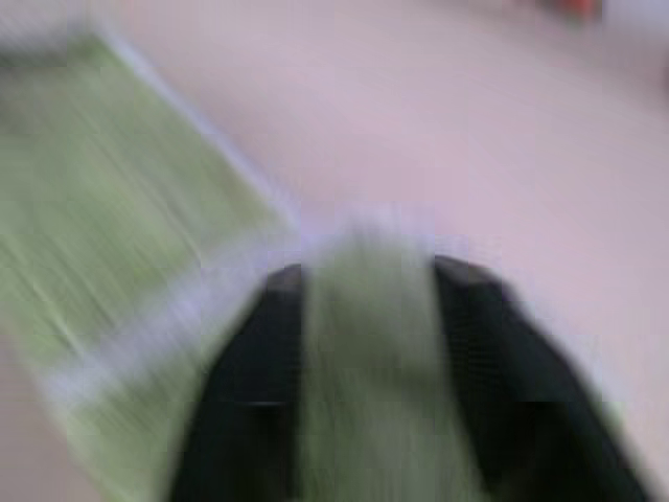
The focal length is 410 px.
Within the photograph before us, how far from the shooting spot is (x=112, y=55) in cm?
22.3

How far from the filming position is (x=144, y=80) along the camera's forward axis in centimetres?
20.8

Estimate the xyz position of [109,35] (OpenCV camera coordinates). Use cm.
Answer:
(-12.9, -12.7, 23.9)

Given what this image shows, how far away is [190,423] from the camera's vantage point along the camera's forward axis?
64mm

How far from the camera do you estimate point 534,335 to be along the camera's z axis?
2.78 inches

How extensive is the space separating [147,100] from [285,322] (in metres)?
0.165

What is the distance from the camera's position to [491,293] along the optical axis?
0.081 metres

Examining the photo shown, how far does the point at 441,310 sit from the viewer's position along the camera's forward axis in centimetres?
9.0

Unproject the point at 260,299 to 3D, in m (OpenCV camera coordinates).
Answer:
(-0.014, 0.010, 0.083)

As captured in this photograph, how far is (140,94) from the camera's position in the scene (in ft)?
0.649

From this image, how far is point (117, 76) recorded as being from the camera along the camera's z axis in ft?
0.684

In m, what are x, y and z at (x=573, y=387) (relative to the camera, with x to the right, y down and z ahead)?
(0.039, 0.022, 0.065)

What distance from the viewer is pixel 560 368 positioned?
6.7 cm
